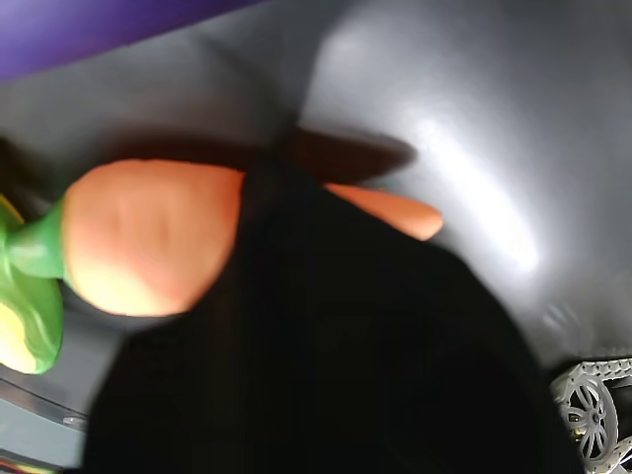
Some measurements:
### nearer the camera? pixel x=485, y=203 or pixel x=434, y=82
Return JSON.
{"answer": "pixel x=434, y=82"}

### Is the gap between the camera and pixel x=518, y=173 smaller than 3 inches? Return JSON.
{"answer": false}

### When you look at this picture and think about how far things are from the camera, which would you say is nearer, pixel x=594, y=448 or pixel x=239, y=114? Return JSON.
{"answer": "pixel x=239, y=114"}

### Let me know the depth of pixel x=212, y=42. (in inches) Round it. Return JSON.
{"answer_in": 4}

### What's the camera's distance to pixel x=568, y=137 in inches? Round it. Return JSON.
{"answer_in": 5}

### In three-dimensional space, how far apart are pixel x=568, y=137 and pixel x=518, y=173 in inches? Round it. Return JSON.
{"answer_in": 1}

